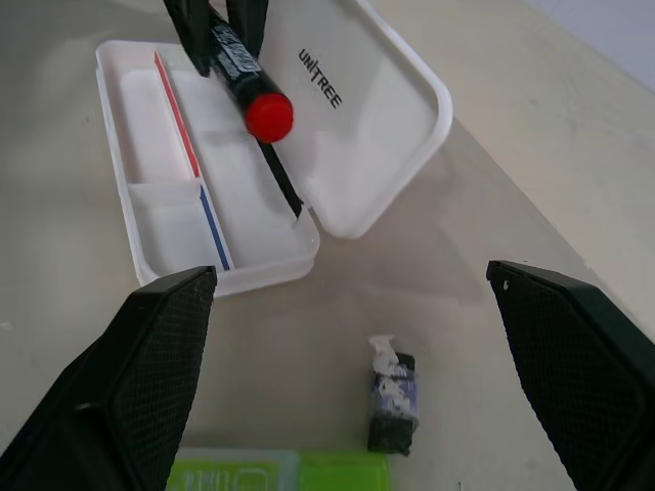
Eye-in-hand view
please estimate depth for the spot at (654, 293)
The z-distance from the camera to the spot at (654, 293) is 27.8cm.
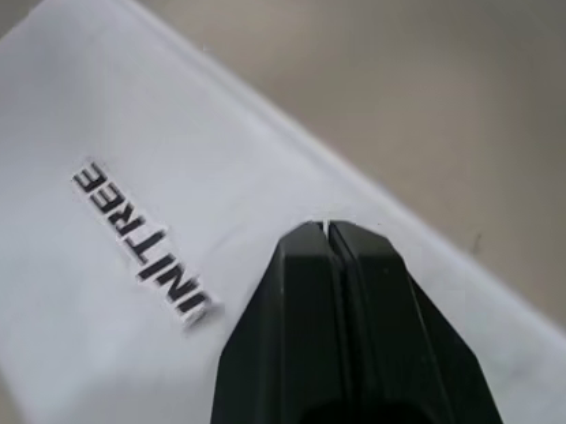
please estimate depth for the spot at (79, 224)
The z-distance from the camera to the spot at (79, 224) is 12.0cm.
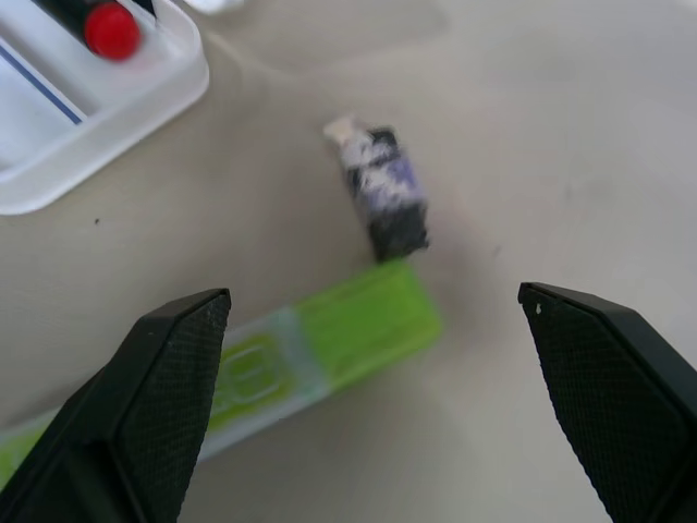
please estimate depth for the spot at (186, 366)
The z-distance from the camera to the spot at (186, 366) is 7.4cm.
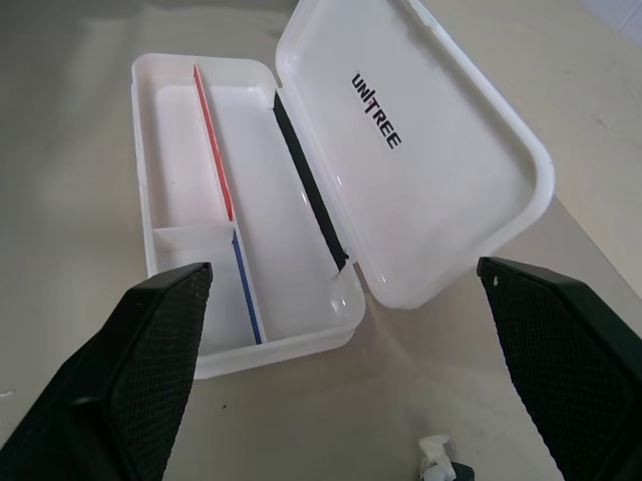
please estimate depth for the spot at (414, 383)
The z-distance from the camera to the spot at (414, 383) is 17.5cm.
